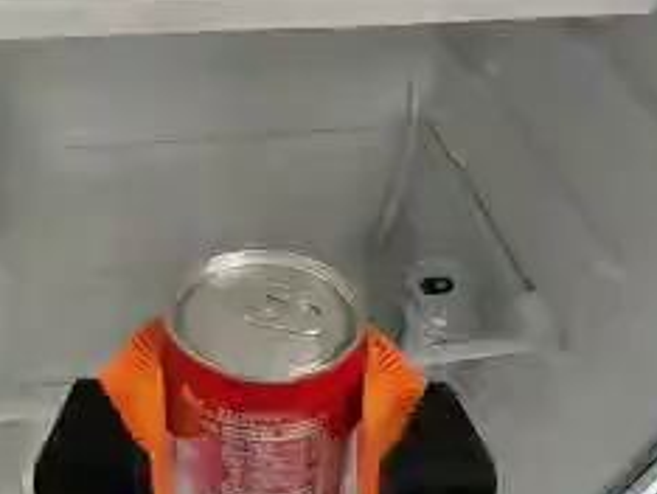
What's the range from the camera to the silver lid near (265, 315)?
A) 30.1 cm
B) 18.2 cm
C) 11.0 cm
B) 18.2 cm
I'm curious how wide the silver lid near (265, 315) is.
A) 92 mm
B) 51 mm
B) 51 mm
